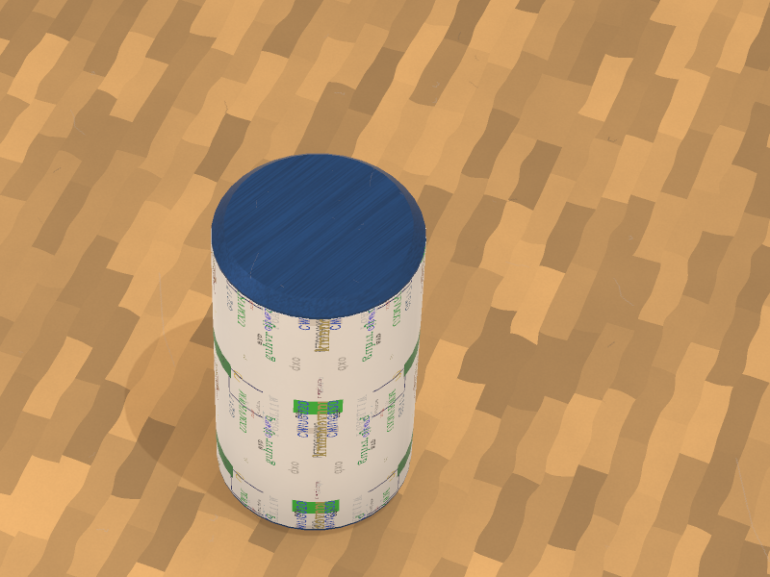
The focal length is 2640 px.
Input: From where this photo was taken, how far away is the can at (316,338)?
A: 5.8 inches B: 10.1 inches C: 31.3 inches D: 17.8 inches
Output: C: 31.3 inches
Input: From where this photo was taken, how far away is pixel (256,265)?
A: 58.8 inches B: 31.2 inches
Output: B: 31.2 inches
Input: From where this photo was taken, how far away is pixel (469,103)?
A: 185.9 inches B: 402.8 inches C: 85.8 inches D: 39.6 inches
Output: D: 39.6 inches
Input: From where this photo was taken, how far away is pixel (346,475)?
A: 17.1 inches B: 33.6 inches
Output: B: 33.6 inches
